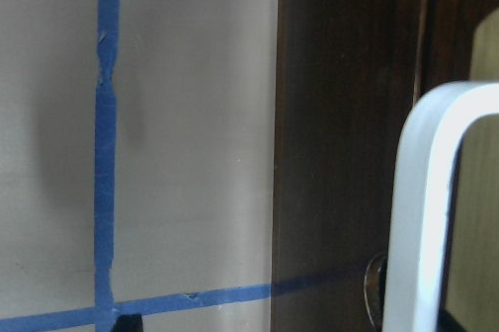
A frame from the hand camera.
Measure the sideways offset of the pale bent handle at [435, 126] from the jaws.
Just about 0.035 m right.
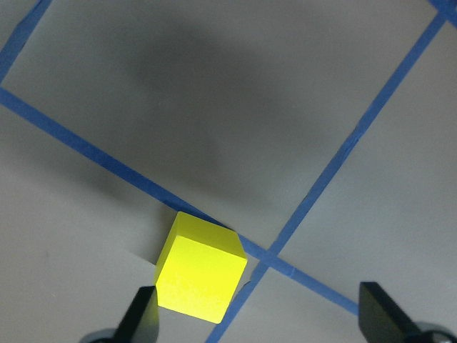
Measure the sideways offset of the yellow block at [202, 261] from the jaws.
Just about 0.030 m left.
